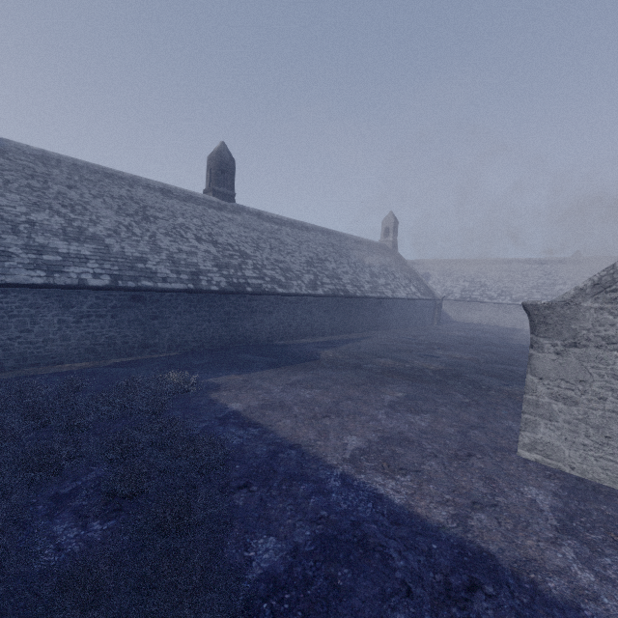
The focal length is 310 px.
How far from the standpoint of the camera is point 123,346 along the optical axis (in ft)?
40.7

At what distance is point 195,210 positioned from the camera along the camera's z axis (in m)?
19.2

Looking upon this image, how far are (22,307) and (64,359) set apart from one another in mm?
2177

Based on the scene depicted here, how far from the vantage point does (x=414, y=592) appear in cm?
346

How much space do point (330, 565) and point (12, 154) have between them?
64.0 ft

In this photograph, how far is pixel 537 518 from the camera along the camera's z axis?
4.77 metres

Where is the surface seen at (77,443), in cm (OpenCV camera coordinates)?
(-432, 252, 577)

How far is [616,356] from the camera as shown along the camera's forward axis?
561 centimetres

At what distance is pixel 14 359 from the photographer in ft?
33.3

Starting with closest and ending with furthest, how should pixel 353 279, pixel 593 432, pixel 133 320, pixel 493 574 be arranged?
pixel 493 574, pixel 593 432, pixel 133 320, pixel 353 279

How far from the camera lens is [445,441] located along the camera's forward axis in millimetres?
7062

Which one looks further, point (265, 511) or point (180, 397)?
point (180, 397)

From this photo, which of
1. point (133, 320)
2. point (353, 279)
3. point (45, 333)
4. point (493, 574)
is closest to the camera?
point (493, 574)

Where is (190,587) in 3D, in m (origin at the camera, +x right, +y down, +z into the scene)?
(-1.16, 2.72, 3.02)

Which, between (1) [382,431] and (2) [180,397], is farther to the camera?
(2) [180,397]

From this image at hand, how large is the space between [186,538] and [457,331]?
97.9ft

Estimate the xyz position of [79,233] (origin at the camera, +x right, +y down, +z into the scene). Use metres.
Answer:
(-9.40, -3.11, 12.66)

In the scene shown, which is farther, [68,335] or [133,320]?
[133,320]

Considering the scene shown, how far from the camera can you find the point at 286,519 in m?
4.40

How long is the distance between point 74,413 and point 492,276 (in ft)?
154

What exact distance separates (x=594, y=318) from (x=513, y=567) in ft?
15.0

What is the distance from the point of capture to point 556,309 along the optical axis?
6.15 m

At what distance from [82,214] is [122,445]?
12219 millimetres
